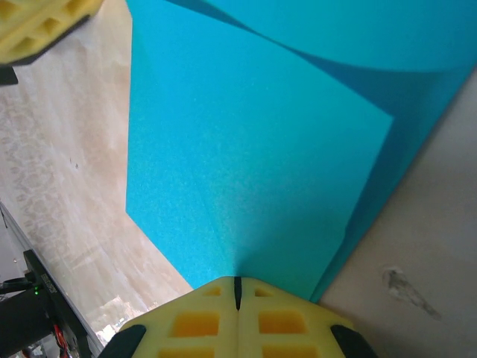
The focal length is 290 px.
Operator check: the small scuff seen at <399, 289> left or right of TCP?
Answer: Right.
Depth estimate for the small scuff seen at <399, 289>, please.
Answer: Roughly 5.9 centimeters.
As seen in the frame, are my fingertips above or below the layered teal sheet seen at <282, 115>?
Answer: Below.
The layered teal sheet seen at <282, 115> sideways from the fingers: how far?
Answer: Right 0.9 centimeters.
